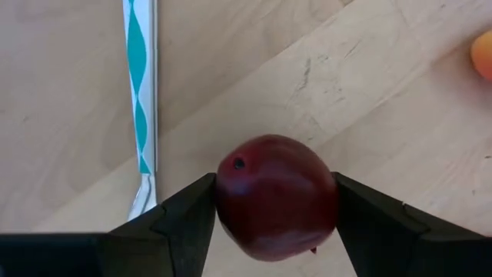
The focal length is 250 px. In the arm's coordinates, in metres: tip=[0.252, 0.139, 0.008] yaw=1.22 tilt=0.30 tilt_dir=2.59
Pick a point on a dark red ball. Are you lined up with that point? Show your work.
Dark red ball: at (275, 196)
Where the gripper would land: (270, 182)
Error right in the image ≈ -0.003 m
Error up in the image ≈ 0.002 m
Image right, in the arm's axes = (cos(yaw), sin(yaw)) = (cos(1.22), sin(1.22)) = (0.344, 0.939)
Image up, in the arm's axes = (-sin(yaw), cos(yaw)) = (-0.939, 0.344)
Move = error right · image right + error up · image up = -0.003 · (0.344, 0.939) + 0.002 · (-0.939, 0.344) = (-0.003, -0.002) m
New position = tip + move = (0.252, 0.139) + (-0.003, -0.002) = (0.249, 0.137) m
Length of the move = √((-0.003)² + (-0.002)²) = 0.004 m
Lined up (within 0.02 m)? 0.004 < 0.02, so yes
